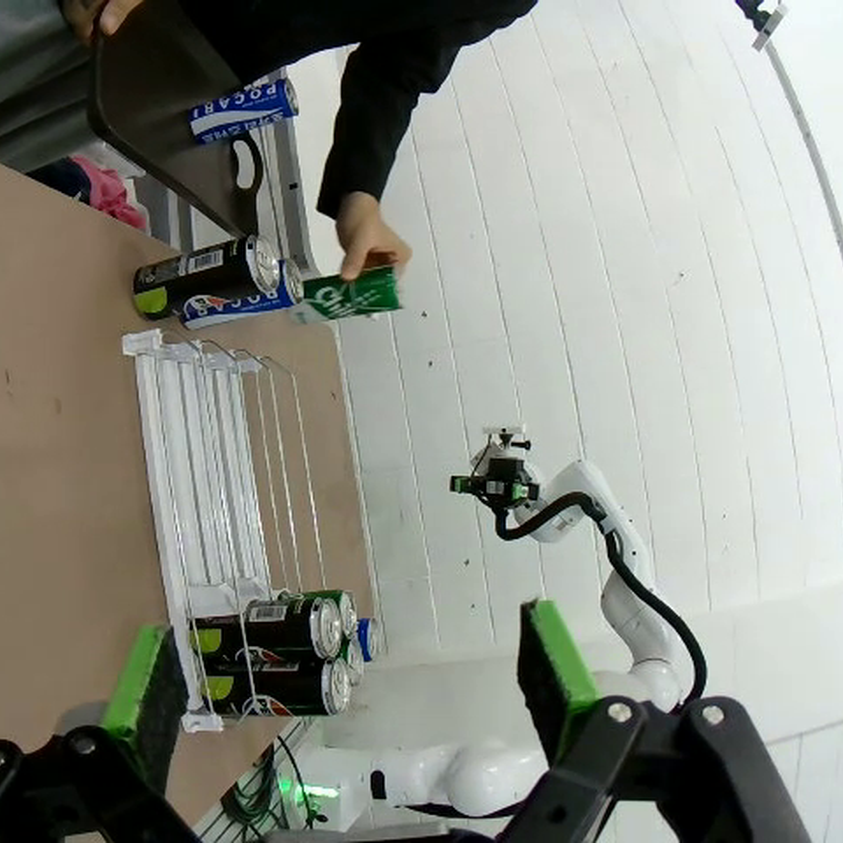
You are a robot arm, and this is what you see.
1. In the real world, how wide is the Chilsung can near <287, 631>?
about 5.5 centimeters
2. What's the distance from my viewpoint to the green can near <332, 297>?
about 72.2 centimeters
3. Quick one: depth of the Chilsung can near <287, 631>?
about 53.4 centimeters
